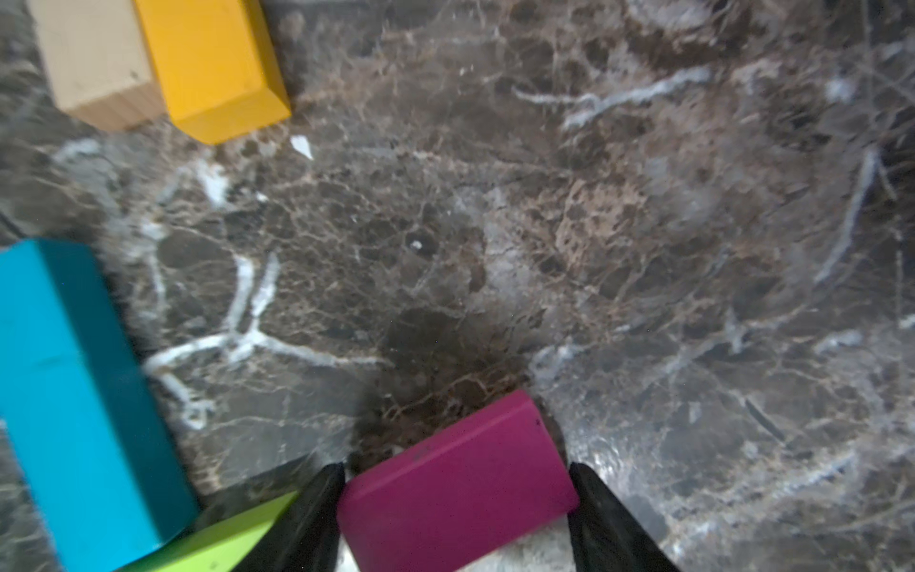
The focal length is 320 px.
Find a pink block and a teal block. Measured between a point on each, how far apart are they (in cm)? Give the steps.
Pink block: at (474, 487), depth ≈ 8.3 cm
Teal block: at (112, 495), depth ≈ 8.9 cm
Gap across the image ≈ 10.1 cm
Depth gap = 8.9 − 8.3 = 0.6 cm
Distance = √(gap across the image² + depth gap²) = √(10.1² + 0.6²) = 10.1 cm
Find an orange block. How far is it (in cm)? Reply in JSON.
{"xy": [214, 58], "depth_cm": 8.9}
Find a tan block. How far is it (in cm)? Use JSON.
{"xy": [100, 72], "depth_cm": 9.1}
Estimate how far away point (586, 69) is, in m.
0.102
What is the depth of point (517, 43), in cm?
10.2
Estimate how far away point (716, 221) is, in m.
0.101
